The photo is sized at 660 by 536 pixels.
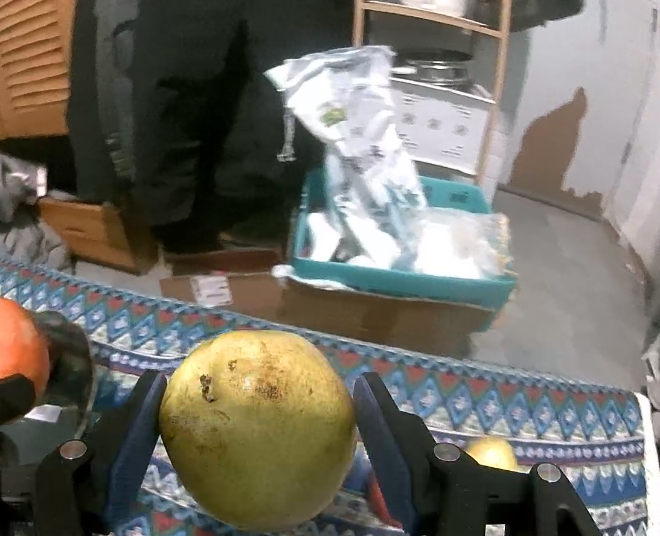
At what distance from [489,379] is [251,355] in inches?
13.31

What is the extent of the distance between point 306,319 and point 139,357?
300 millimetres

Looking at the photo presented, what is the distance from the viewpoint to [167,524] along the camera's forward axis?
0.739 feet

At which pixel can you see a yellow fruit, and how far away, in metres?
[493, 451], 0.266 metres

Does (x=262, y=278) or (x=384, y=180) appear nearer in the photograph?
(x=384, y=180)

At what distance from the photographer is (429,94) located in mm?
642

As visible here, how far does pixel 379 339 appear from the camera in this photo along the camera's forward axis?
2.030ft

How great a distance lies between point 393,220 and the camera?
0.574 meters

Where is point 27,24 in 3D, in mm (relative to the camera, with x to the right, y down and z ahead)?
(-610, -552, 469)

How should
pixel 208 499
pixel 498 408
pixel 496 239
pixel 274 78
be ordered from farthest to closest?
1. pixel 496 239
2. pixel 274 78
3. pixel 498 408
4. pixel 208 499

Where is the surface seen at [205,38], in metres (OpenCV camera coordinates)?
(-0.167, -0.345, 0.455)

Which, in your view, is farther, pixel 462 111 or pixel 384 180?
pixel 462 111

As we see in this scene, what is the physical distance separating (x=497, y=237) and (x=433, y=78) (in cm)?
43.2

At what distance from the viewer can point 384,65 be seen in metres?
0.552

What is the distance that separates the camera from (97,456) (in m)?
0.061

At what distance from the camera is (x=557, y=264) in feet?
4.011

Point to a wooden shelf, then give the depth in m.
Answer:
[432, 15], 0.580 m

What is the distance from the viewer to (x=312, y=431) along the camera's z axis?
95 millimetres

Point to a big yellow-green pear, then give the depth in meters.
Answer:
[258, 427], 0.089 meters

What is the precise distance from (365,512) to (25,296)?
495 mm
